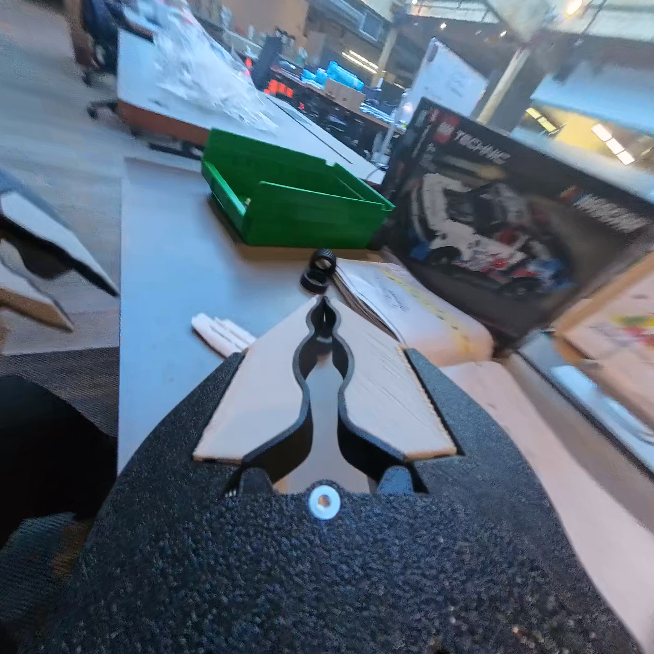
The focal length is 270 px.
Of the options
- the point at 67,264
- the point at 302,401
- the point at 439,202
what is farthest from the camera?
the point at 439,202

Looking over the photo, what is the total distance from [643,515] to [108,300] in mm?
1479

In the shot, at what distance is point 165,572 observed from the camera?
43 mm

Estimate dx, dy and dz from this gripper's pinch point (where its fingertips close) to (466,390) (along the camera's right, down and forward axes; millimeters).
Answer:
(175, 94, 189)

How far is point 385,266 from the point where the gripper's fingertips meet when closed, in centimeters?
43.1

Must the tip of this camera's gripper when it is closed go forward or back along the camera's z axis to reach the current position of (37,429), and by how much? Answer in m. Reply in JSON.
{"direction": "forward", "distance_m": 0.141}

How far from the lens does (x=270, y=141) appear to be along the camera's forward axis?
2.230 ft

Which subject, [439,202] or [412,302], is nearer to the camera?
[412,302]

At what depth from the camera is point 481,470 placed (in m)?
0.061

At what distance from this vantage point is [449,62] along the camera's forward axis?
2.522m

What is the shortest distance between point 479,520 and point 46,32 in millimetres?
6654

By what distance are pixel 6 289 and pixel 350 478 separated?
11.43 inches

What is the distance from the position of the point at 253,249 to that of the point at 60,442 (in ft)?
1.133

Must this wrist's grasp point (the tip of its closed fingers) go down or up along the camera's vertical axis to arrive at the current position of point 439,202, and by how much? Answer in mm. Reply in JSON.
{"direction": "up", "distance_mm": 224}

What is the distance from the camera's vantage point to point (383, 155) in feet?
10.271

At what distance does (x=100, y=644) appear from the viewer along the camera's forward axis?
3.7 centimetres

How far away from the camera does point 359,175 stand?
79.7 cm

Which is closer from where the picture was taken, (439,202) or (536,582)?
(536,582)

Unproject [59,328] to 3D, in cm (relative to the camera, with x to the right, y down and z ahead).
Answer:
(-21.2, 0.1, 21.7)

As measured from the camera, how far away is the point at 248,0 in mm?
4500

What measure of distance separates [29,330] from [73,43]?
445.7 cm

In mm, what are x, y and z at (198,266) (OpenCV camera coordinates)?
(-166, -78, 355)

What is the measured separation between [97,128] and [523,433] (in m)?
3.319

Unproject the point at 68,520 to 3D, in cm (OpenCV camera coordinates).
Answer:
(-59.5, 44.6, 63.2)

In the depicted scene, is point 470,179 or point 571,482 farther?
point 470,179

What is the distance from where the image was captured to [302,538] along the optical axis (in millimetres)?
47

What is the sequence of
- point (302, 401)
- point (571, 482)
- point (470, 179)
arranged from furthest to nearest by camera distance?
point (470, 179), point (571, 482), point (302, 401)
